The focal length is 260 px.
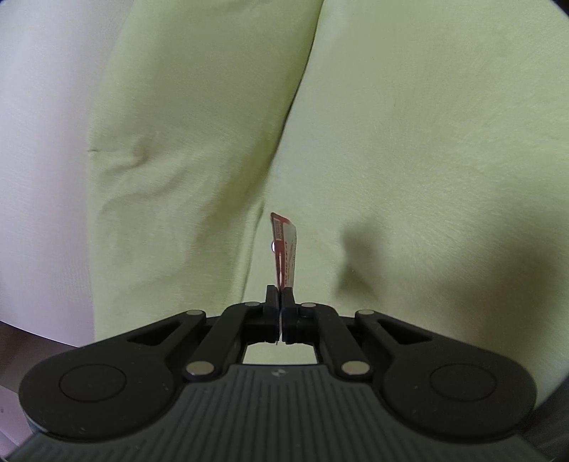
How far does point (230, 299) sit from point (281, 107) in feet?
1.719

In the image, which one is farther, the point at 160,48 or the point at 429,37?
the point at 160,48

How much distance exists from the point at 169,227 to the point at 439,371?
25.42 inches

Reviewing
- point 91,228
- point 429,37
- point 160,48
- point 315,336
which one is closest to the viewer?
point 315,336

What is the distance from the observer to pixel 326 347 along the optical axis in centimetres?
6.5

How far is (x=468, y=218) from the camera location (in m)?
0.154

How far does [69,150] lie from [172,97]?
0.413 m

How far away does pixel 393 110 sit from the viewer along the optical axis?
24.3 centimetres

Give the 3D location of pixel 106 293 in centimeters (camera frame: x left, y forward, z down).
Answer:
(48.5, 62.7, 19.5)

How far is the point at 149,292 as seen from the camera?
65.3 centimetres

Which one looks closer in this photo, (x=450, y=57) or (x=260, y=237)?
(x=450, y=57)

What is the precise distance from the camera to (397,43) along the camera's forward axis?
0.231m

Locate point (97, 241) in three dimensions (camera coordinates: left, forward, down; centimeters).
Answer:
(46.9, 58.2, 4.3)

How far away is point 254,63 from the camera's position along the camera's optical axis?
1.725 feet

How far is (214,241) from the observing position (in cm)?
66.6

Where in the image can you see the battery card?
(285, 248)

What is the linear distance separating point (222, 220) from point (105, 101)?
41.6 centimetres

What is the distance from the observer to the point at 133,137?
51.6cm

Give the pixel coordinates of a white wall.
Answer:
[39, 160]
